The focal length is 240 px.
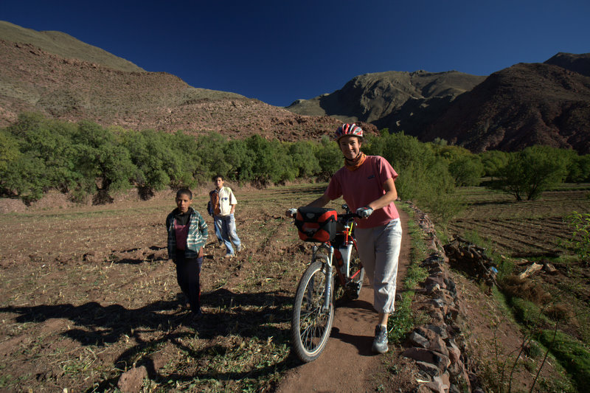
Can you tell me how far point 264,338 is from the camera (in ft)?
10.8

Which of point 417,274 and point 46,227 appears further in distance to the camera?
point 46,227

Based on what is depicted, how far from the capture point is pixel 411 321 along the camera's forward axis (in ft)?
10.6

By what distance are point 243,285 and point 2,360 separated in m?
3.32

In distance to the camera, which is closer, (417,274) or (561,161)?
(417,274)

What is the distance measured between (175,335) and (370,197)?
130 inches

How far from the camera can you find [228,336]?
3.33 meters

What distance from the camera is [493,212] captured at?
26406mm

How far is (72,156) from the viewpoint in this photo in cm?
2248

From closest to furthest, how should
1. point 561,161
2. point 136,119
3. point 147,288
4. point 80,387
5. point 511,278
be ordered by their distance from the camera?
point 80,387, point 147,288, point 511,278, point 561,161, point 136,119

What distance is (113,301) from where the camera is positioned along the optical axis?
4609 mm

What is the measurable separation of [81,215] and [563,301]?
2622 cm

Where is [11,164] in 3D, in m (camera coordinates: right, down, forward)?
(-22.73, -2.54, 19.31)

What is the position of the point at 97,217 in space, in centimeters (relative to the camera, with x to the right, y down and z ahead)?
(-1333, 140, 1628)

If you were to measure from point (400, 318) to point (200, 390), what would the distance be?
101 inches

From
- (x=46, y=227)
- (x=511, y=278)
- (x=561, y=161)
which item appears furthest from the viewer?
(x=561, y=161)

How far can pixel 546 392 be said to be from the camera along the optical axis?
158 inches

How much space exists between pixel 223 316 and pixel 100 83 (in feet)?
308

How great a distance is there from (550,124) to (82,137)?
119037mm

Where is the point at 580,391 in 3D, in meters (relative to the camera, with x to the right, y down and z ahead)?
(5.51, 3.78, 4.66)

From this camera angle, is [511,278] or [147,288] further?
[511,278]

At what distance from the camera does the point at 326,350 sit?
290 cm

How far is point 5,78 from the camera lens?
54.1 m
